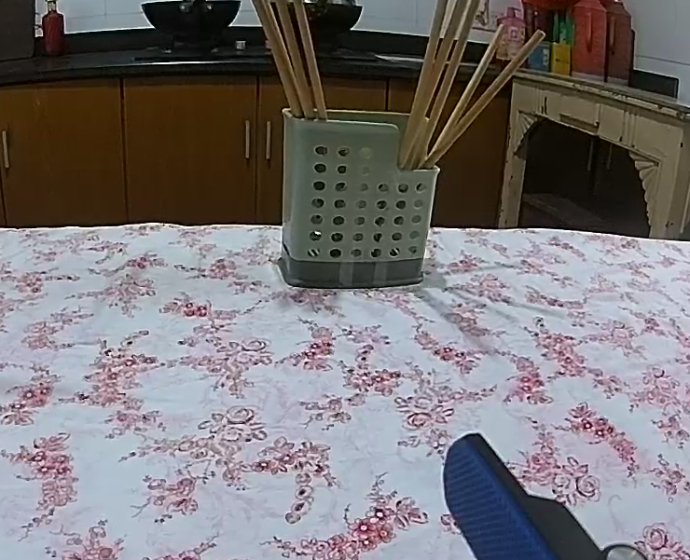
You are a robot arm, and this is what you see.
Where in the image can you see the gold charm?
No gold charm visible
Point to the grey-green perforated utensil holder.
column 358, row 211
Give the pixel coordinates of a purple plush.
Not visible
Where in the image do you see the dark counter, and how far from the camera (in centimetres)?
column 27, row 70, 136.8cm
